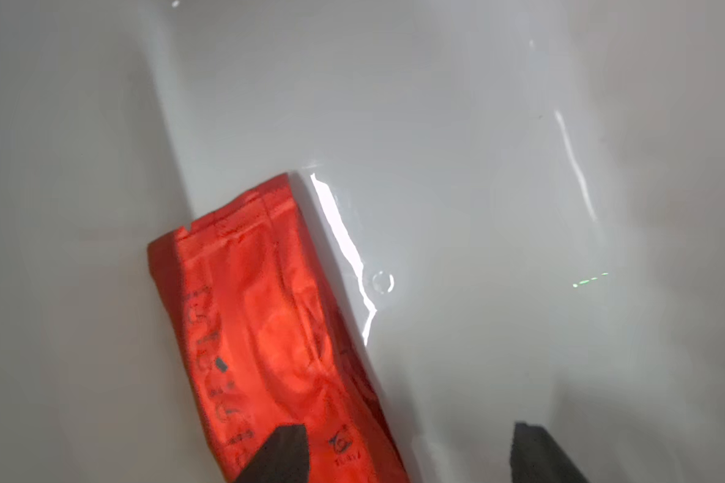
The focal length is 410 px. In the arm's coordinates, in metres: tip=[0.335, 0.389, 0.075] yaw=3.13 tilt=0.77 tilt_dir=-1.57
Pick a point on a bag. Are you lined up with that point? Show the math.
Bag: at (271, 358)
Where the gripper would land if it went straight down: (411, 416)
Gap right in the picture ≈ -0.047 m
Gap up in the picture ≈ 0.017 m
Picture right, in the arm's axes = (cos(yaw), sin(yaw)) = (cos(3.13), sin(3.13)) = (-1.000, 0.012)
Picture up, in the arm's axes = (-sin(yaw), cos(yaw)) = (-0.012, -1.000)
Move = gap right · picture right + gap up · picture up = -0.047 · (-1.000, 0.012) + 0.017 · (-0.012, -1.000) = (0.047, -0.018) m
Goal = tip + move = (0.335, 0.389) + (0.047, -0.018) = (0.382, 0.371) m
Length of the move = √(0.047² + (-0.018)²) = 0.050 m
Lined up (within 0.02 m)? 0.050 ≥ 0.02, so no
